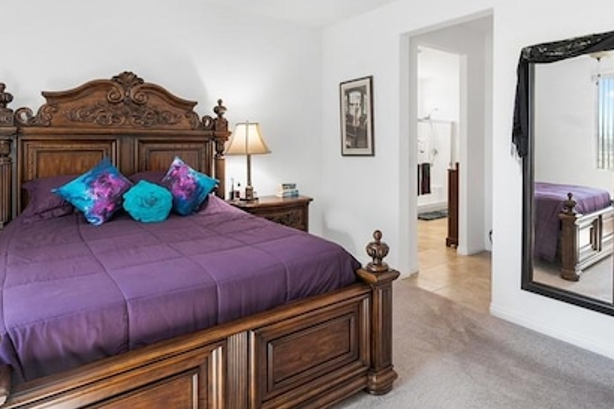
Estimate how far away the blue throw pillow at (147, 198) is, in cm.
284.2
